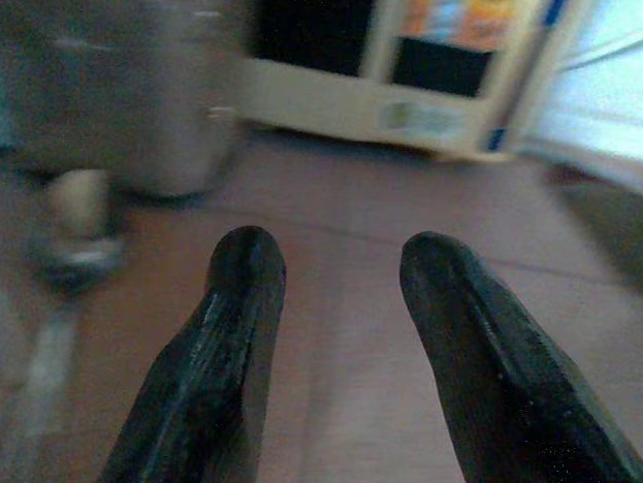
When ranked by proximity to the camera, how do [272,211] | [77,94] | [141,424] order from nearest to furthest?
[141,424] → [77,94] → [272,211]

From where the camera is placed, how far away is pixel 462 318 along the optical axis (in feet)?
0.234

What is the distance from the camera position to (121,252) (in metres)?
0.193

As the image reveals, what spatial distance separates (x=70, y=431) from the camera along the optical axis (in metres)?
0.130

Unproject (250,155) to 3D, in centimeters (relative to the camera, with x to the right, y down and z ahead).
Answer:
(-4.8, -5.9, 28.5)

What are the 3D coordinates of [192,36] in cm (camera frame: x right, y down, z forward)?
(-5.6, -8.9, 18.0)

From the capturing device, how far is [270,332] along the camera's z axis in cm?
8.1

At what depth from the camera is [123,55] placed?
0.184m

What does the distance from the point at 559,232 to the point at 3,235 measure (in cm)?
32.5

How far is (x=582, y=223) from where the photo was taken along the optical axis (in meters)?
0.305

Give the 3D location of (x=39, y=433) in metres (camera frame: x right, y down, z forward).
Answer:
(-0.087, 0.059, 0.128)

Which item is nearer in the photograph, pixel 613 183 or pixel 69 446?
pixel 69 446

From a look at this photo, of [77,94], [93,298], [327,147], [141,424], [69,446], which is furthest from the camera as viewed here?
[327,147]

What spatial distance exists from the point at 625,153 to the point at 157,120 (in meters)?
0.508

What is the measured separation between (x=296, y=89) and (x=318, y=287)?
0.157 m

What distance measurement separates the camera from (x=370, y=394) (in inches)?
6.20

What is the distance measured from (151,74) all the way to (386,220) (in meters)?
0.150

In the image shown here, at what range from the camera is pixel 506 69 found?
27.7cm

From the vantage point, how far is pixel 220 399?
0.057 metres

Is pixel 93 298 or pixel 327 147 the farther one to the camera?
pixel 327 147

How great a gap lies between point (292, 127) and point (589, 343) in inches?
9.10

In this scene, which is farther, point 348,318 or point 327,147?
point 327,147

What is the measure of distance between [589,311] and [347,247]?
0.136 meters
